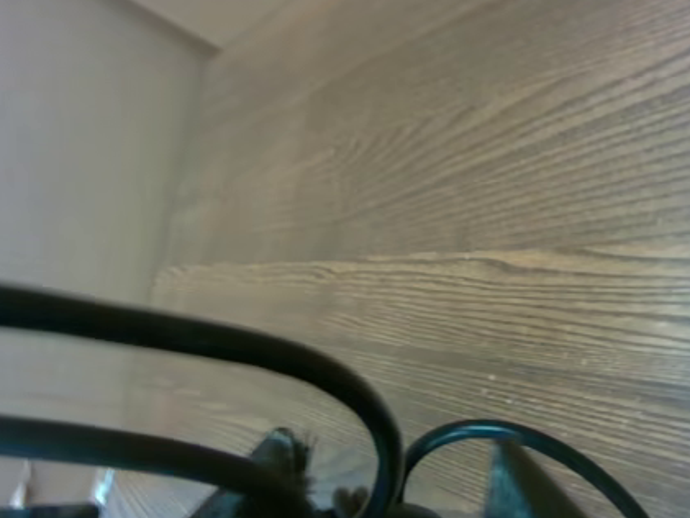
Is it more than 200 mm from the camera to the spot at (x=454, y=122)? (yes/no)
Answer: yes
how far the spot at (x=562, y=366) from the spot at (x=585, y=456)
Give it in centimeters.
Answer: Estimated: 5.1 cm.
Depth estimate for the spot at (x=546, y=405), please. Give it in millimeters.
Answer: I'd say 300 mm.
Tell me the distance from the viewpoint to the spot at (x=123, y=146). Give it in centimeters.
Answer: Approximately 90.7 cm.
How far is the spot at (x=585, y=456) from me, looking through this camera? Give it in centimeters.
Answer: Somewhere near 27.4 cm.
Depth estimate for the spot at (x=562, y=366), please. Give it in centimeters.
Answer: Maybe 29.7 cm.
